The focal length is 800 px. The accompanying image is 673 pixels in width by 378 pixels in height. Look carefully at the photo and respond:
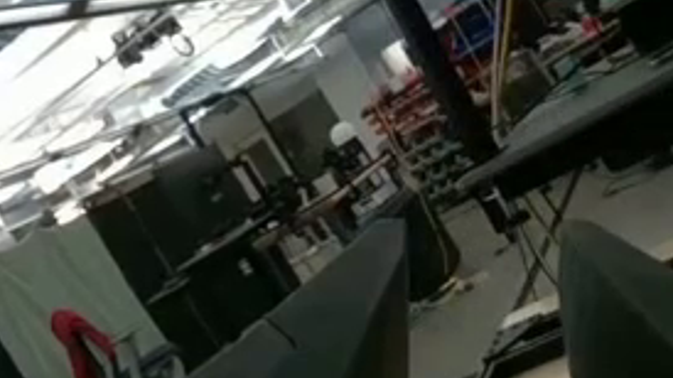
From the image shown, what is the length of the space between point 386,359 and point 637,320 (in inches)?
0.98

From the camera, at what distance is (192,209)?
498.1 centimetres

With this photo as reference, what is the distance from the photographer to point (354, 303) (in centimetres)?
8.0

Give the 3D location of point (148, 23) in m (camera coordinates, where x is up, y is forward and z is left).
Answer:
(1.067, 5.131, 1.188)

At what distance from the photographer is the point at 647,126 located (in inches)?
41.12

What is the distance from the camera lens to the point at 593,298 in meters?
0.088

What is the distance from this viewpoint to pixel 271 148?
206.15 inches

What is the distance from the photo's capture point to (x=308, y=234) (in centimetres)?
488.2

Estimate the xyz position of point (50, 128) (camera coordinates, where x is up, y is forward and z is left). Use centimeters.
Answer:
(40.6, 536.0, 185.0)

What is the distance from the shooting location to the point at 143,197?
16.252 ft

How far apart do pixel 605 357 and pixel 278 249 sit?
189.58 inches

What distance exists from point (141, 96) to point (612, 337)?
5.546m

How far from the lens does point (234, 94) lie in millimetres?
5400

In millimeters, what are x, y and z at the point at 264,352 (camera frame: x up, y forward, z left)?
(-14, 71, 6)

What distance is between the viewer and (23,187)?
5.362 m
